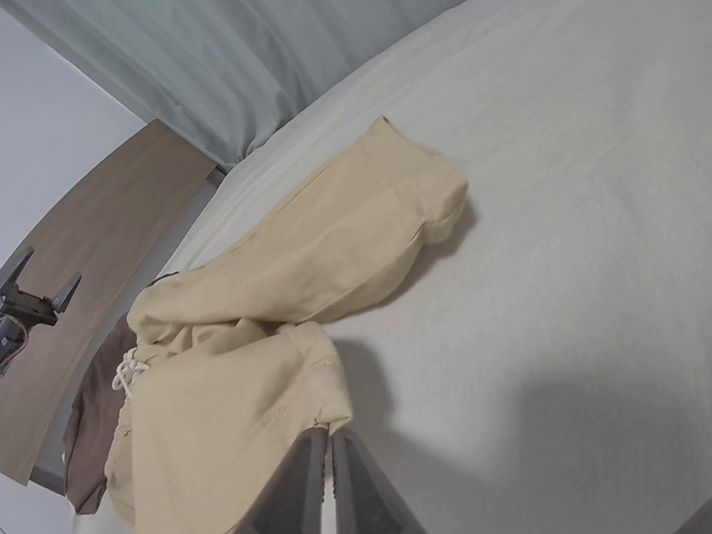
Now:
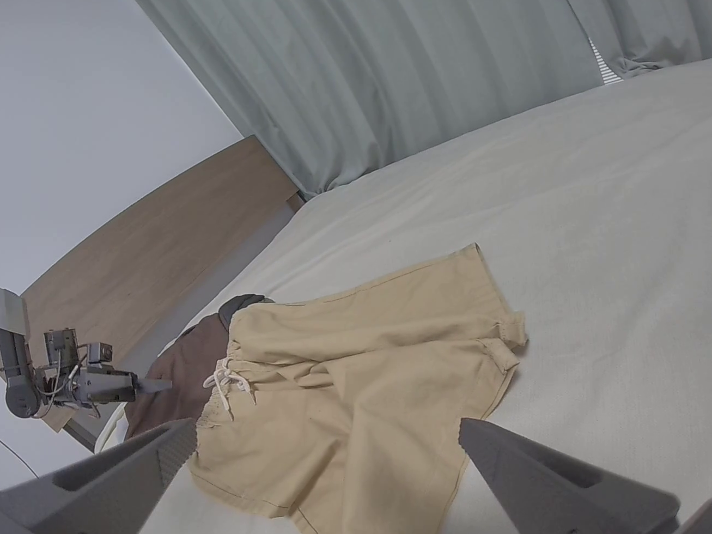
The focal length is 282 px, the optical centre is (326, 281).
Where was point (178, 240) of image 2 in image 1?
[95, 245]
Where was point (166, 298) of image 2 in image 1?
[97, 311]
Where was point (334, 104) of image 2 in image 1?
[231, 62]
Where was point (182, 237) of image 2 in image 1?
[99, 241]
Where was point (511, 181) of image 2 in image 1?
[421, 62]
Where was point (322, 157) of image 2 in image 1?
[232, 122]
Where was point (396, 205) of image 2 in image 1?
[305, 134]
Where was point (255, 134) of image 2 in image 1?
[158, 117]
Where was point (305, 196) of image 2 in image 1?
[225, 169]
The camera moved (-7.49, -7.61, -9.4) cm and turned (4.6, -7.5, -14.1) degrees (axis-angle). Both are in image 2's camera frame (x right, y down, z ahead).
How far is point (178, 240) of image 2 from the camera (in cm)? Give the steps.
Same point in image 1: (95, 245)
Lens distortion: too large to triangulate
Depth by eye ~ 103.1 cm
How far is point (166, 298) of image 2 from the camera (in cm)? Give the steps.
Same point in image 1: (97, 311)
Lens distortion: too large to triangulate
Depth by eye ~ 95.9 cm
